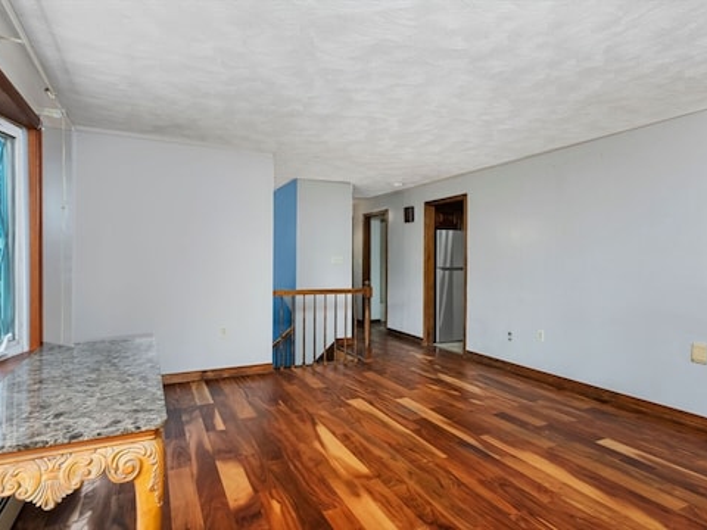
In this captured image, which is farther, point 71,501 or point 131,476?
point 71,501

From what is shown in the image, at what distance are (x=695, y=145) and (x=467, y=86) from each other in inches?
70.4

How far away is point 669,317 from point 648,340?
0.24 metres

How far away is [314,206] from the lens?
568 cm

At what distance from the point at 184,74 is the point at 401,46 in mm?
1272

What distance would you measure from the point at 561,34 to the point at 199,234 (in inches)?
129

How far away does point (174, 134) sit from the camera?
3.70 metres

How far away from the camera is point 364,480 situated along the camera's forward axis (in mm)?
2225

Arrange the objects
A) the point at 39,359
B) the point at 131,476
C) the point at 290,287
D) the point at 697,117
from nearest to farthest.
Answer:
1. the point at 131,476
2. the point at 39,359
3. the point at 697,117
4. the point at 290,287

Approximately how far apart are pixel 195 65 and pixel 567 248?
3373mm

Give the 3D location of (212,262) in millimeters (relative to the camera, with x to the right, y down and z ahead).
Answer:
(-1336, -20, 4073)

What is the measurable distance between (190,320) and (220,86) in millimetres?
2229

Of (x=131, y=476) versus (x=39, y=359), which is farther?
(x=39, y=359)

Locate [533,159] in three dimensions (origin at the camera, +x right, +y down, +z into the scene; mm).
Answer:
(1816, -1056, 4186)

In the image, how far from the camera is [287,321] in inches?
238

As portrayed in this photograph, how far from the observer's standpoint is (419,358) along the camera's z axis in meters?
5.04

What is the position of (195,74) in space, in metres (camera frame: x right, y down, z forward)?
(-0.91, -1.10, 2.47)

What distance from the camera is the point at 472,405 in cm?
337

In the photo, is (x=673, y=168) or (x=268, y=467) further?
(x=673, y=168)

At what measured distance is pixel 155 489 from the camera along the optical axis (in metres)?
1.31

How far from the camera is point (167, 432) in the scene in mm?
2880

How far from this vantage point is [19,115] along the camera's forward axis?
225cm

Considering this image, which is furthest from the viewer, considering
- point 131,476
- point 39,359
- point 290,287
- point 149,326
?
point 290,287
